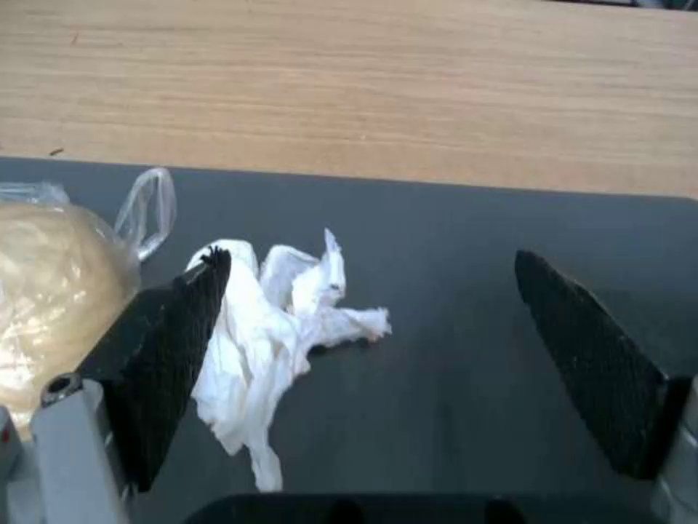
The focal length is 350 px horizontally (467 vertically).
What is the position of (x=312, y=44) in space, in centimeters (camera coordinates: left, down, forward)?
(3.5, -14.7, 32.2)

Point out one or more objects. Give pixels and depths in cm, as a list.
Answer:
- crumpled white tissue [276,320]: 13.5 cm

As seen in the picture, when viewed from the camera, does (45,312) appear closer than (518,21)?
Yes

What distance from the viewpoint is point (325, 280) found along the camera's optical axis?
146mm

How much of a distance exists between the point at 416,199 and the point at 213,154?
0.135 metres

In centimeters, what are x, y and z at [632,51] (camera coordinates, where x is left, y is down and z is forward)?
(-29.6, -16.3, 36.8)

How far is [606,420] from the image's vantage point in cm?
8.5

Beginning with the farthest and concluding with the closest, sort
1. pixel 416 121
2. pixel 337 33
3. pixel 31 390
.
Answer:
1. pixel 337 33
2. pixel 416 121
3. pixel 31 390

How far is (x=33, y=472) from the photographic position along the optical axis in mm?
64

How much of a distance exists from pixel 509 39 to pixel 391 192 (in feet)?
0.763

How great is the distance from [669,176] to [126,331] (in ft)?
1.143

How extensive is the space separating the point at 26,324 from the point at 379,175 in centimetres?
18.0

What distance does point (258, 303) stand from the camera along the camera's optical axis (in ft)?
0.456

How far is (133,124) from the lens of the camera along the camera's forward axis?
24.4 centimetres

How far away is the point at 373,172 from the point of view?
0.232 meters

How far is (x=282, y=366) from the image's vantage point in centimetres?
13.0

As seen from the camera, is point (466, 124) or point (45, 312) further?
point (466, 124)

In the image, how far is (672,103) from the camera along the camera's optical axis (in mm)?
320
